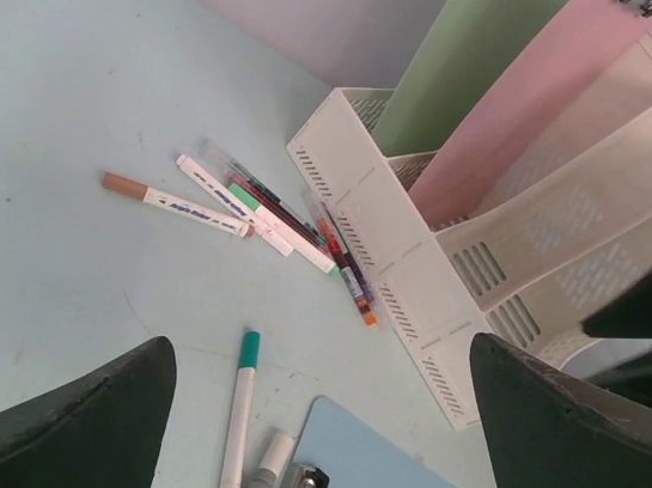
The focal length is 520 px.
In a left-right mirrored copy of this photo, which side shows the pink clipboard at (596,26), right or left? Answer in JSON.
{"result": "left"}

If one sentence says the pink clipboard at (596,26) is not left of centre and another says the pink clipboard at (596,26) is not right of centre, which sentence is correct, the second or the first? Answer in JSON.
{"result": "the first"}

